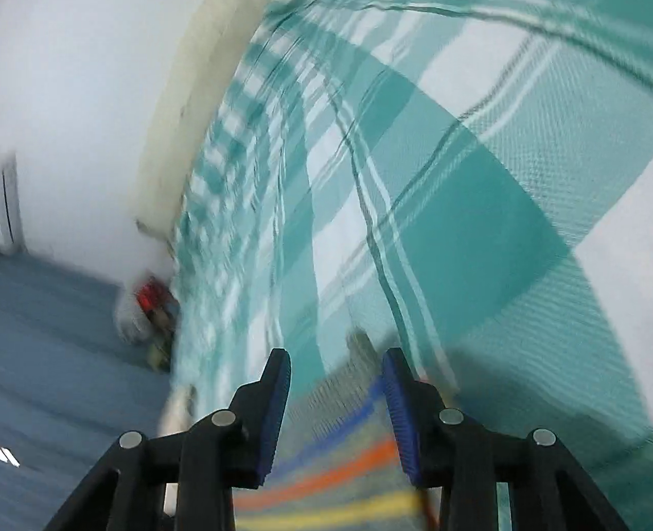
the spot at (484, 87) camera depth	14.3 cm
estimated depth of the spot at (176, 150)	132.2 cm
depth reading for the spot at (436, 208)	16.1 cm
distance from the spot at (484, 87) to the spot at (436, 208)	7.9 cm
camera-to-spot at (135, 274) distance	214.7 cm
